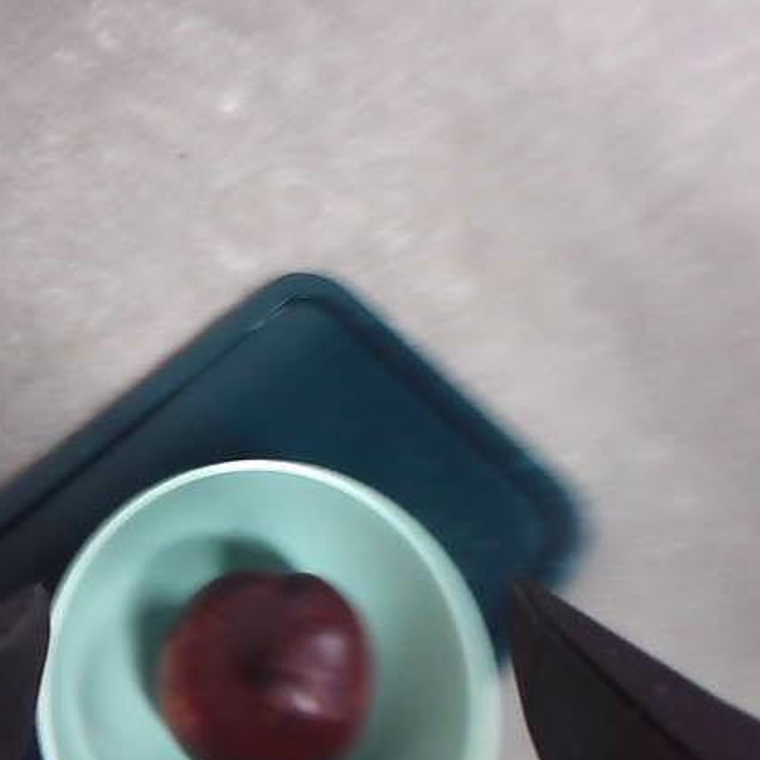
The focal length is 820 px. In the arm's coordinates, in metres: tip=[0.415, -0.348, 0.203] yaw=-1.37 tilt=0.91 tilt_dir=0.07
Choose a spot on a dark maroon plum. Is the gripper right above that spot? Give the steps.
Dark maroon plum: pixel (268, 675)
Spot straight below the gripper: (210, 742)
Error right in the picture ≈ 0.013 m
Error up in the picture ≈ 0.015 m
Picture right, in the arm's axes = (cos(yaw), sin(yaw)) = (cos(-1.37), sin(-1.37)) = (0.199, -0.980)
Picture up, in the arm's axes = (-sin(yaw), cos(yaw)) = (0.980, 0.199)
Move = error right * picture right + error up * picture up = 0.013 * (0.199, -0.980) + 0.015 * (0.980, 0.199) = (0.017, -0.010) m
Target = tip + move = (0.415, -0.348) + (0.017, -0.010) = (0.432, -0.358) m
Length of the move = sqrt(0.017^2 + (-0.010)^2) = 0.01972 m
Lined up (within 0.02 m)? 0.01972 < 0.02, so yes
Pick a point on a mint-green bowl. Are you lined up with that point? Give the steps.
Mint-green bowl: pixel (430, 599)
Spot straight below the gripper: (210, 742)
Error right in the picture ≈ 0.064 m
Error up in the picture ≈ 0.041 m
Picture right, in the arm's axes = (cos(yaw), sin(yaw)) = (cos(-1.37), sin(-1.37)) = (0.199, -0.980)
Picture up, in the arm's axes = (-sin(yaw), cos(yaw)) = (0.980, 0.199)
Move = error right * picture right + error up * picture up = 0.064 * (0.199, -0.980) + 0.041 * (0.980, 0.199) = (0.053, -0.055) m
Target = tip + move = (0.415, -0.348) + (0.053, -0.055) = (0.468, -0.403) m
Length of the move = sqrt(0.053^2 + (-0.055)^2) = 0.076 m
Lined up (within 0.02 m)? 0.076 >= 0.02, so no
